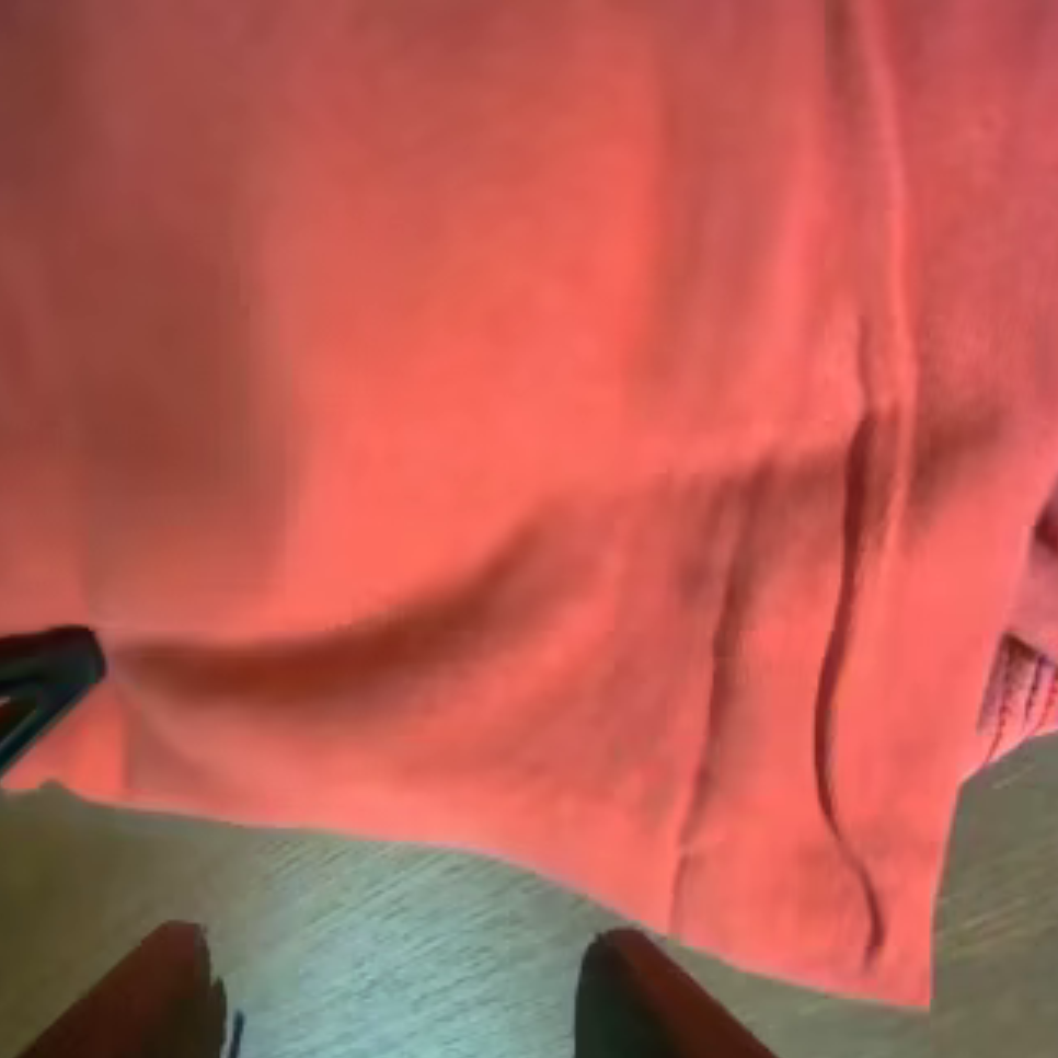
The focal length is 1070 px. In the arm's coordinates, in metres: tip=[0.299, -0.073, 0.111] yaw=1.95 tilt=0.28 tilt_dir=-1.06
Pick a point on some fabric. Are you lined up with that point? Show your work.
Fabric: pixel (524, 366)
Spot straight below the gripper: (573, 502)
Error right in the picture ≈ -0.011 m
Error up in the picture ≈ 0.025 m
Picture right, in the arm's axes = (cos(yaw), sin(yaw)) = (cos(1.95), sin(1.95)) = (-0.370, 0.929)
Picture up, in the arm's axes = (-sin(yaw), cos(yaw)) = (-0.929, -0.370)
Move = error right × picture right + error up × picture up = -0.011 × (-0.370, 0.929) + 0.025 × (-0.929, -0.370) = (-0.019, -0.019) m
Target = tip + move = (0.299, -0.073) + (-0.019, -0.019) = (0.280, -0.092) m
Distance to move = √((-0.019)² + (-0.019)²) = 0.027 m
Lined up (within 0.02 m)? 0.027 ≥ 0.02, so no
